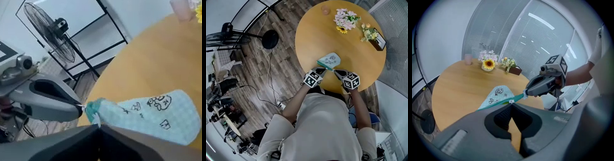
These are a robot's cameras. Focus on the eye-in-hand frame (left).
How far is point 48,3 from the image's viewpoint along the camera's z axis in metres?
1.427

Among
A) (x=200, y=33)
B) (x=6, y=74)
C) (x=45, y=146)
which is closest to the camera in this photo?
(x=45, y=146)

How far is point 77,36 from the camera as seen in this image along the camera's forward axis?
1999 millimetres

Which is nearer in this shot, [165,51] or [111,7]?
[165,51]

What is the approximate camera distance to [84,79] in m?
2.553

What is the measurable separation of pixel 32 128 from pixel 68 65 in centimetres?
171.0

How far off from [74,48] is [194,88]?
1299mm

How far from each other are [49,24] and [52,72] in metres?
1.326

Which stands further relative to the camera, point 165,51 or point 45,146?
point 165,51

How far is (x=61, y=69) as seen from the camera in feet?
8.296

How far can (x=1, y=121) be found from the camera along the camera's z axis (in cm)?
15.4

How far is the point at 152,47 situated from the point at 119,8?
1493 millimetres

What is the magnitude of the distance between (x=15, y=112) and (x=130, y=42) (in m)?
0.570

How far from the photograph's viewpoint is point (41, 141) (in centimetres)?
7.4

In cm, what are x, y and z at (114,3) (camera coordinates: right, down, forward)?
(20.5, -116.2, 153.3)

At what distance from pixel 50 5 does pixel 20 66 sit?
5.857ft

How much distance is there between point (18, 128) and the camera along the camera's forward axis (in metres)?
0.182

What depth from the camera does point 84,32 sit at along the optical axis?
1919 millimetres

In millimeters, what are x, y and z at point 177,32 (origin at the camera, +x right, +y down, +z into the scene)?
(310, -192, 398)

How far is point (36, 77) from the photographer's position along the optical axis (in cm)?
19.2

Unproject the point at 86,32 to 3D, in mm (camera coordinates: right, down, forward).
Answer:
(-250, -842, 1904)

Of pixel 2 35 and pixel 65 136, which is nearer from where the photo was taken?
pixel 65 136

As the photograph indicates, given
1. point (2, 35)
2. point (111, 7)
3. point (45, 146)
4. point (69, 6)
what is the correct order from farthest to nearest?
point (2, 35) → point (111, 7) → point (69, 6) → point (45, 146)
